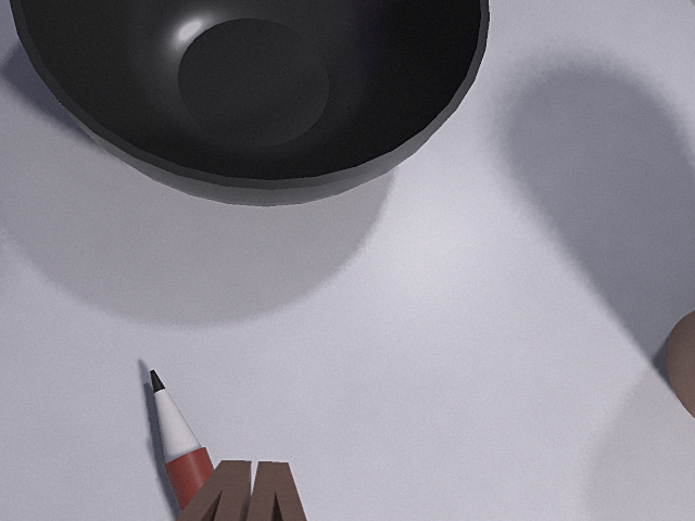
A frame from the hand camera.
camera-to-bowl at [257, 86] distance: 10.4 inches
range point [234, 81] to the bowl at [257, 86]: 0.4 inches
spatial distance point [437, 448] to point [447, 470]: 0.3 inches
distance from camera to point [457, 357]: 9.6 inches
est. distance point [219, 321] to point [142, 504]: 2.5 inches
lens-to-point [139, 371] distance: 8.8 inches
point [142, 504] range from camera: 8.2 inches
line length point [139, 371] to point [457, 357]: 4.4 inches
